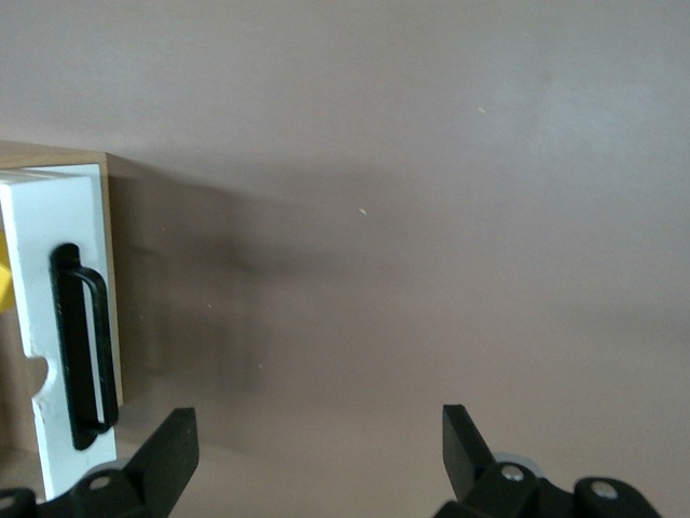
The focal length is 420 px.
Q1. Sideways move to line up with the yellow block, please.
A: 28.9 centimetres right
B: 28.9 centimetres left
A1. B: 28.9 centimetres left

Q2. How far must the end effector travel sideways and vertically to aim directly at the handle near 70,275?
A: 21.9 centimetres right, then 2.6 centimetres down
B: 21.9 centimetres right, then 2.6 centimetres up
C: 21.9 centimetres left, then 2.6 centimetres up
D: 21.9 centimetres left, then 2.6 centimetres down
A2. C: 21.9 centimetres left, then 2.6 centimetres up

Q3. How far forward of the tool tip is the yellow block, along the tool axis?
A: 30.8 centimetres
B: 20.6 centimetres
C: 13.7 centimetres
D: 46.1 centimetres
A3. B: 20.6 centimetres

Q4. How far must the jaws travel forward to reach the level of the handle near 70,275?
A: 9.4 centimetres
B: 76.5 centimetres
C: 18.8 centimetres
D: 38.0 centimetres
A4. C: 18.8 centimetres

